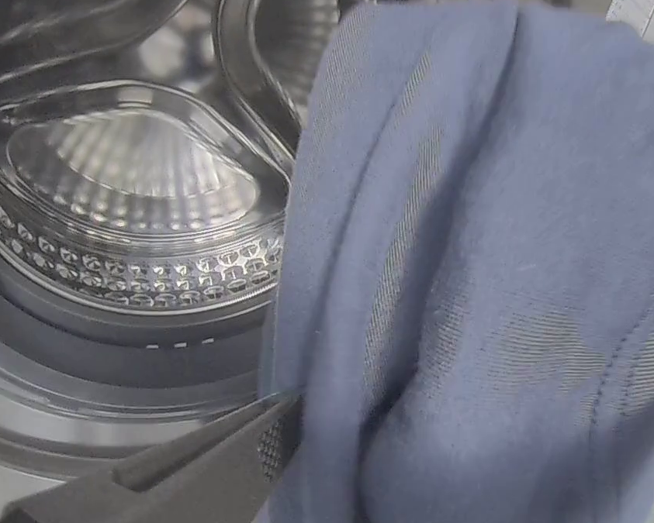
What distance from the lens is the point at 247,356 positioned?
0.294 metres

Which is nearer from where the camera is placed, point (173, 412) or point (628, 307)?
point (628, 307)

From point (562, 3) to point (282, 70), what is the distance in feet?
1.101

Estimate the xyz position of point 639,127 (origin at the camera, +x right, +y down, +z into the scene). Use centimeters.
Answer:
(6.7, -2.9, 6.6)

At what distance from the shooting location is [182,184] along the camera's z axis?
0.492 meters

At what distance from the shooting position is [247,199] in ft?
1.773

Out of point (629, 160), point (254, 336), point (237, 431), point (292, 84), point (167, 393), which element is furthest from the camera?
point (292, 84)

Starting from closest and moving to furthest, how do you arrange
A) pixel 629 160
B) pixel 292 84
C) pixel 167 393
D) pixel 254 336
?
pixel 629 160
pixel 167 393
pixel 254 336
pixel 292 84

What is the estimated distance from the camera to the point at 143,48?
38.2cm

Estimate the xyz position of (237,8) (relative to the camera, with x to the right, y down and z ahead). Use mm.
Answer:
(-108, -247, 380)

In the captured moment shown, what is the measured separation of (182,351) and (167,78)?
277 millimetres

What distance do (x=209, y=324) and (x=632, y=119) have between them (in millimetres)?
309

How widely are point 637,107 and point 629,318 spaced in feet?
0.162

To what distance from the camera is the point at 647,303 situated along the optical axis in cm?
7.0

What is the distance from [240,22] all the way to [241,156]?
0.161 metres

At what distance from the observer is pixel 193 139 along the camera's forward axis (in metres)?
0.471

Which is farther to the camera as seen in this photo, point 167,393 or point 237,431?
point 167,393

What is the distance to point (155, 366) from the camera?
0.279 m

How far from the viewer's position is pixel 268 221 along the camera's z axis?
55.4 cm

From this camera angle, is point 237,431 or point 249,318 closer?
point 237,431

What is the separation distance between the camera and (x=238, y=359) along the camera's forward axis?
29.2 centimetres

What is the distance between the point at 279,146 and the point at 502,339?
1.546 feet

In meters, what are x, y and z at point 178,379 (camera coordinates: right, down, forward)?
(-0.099, 0.076, 0.273)
